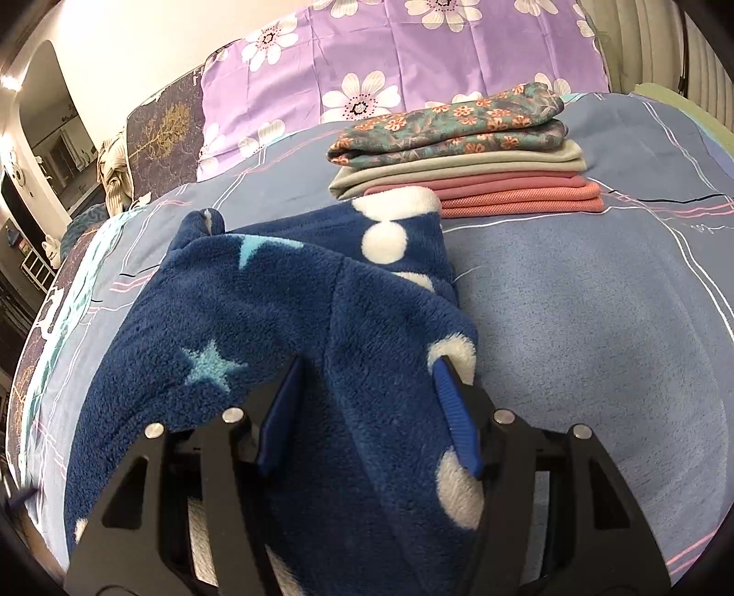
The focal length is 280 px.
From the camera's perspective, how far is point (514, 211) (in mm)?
196

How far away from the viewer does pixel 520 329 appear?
0.14 m

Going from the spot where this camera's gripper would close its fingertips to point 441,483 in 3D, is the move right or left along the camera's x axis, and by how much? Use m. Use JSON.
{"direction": "right", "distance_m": 0.022}

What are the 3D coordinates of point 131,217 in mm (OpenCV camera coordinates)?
(-670, -213, 571)

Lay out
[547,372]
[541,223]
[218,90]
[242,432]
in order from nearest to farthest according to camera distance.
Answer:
[242,432], [547,372], [541,223], [218,90]

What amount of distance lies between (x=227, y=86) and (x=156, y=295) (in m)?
1.04

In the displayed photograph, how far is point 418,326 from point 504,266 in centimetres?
9.1

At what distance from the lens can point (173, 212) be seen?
57.4cm

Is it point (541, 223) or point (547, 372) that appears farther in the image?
point (541, 223)

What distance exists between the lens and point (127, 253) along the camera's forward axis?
49.7 cm

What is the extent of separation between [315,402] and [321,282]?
0.175ft

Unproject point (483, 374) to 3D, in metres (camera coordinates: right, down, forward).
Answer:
(0.058, 0.041, 0.129)

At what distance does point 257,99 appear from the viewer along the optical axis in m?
0.73

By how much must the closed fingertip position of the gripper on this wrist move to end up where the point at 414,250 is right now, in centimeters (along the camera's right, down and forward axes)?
(2.5, -6.0, 2.4)

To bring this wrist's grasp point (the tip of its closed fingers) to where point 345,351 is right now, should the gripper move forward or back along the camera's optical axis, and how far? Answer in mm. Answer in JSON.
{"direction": "back", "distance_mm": 20}

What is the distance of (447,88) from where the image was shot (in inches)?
24.80

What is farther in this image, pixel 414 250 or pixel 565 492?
pixel 414 250

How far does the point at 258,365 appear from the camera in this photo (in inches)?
4.21

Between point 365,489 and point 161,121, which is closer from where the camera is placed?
point 365,489

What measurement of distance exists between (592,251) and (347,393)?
0.608ft

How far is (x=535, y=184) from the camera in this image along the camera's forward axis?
0.606ft

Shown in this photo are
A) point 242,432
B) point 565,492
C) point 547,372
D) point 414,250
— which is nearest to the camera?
point 565,492

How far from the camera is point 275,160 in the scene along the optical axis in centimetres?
54.7

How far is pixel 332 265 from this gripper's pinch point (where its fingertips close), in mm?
52

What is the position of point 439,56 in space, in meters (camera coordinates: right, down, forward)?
(0.213, -0.696, 0.596)

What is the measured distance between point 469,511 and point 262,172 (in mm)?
613

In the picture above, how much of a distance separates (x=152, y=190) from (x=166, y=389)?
1254 millimetres
